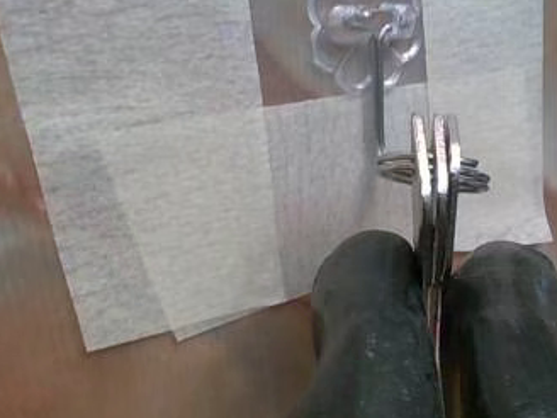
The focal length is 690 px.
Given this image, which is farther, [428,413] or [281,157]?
[281,157]

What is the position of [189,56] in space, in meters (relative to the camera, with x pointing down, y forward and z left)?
(-0.025, 0.118, 0.014)

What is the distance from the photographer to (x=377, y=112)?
0.452 ft

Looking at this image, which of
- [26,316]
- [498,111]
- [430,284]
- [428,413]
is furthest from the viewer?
[498,111]

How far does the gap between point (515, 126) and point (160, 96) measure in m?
0.084

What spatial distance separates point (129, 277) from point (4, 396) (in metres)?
0.027

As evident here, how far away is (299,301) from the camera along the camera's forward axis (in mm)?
139

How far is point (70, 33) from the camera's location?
0.357 feet

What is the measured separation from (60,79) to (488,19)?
0.087 metres

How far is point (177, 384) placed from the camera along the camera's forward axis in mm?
131

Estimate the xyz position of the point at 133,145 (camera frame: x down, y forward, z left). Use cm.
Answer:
(-1.0, 11.7, 2.3)

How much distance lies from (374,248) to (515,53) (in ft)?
0.268

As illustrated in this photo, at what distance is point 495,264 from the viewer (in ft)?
0.286

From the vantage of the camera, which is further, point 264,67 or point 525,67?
point 525,67

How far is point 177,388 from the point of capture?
13.1 cm

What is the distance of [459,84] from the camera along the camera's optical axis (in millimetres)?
146

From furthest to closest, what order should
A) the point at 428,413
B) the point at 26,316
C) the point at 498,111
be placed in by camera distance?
the point at 498,111 > the point at 26,316 > the point at 428,413

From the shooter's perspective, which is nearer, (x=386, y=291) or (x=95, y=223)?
(x=386, y=291)

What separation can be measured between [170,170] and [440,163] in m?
0.047

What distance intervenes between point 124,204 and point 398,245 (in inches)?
1.88

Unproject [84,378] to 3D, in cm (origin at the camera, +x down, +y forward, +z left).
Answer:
(2.9, 12.2, 3.3)

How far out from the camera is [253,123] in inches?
4.98

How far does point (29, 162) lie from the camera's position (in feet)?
0.363
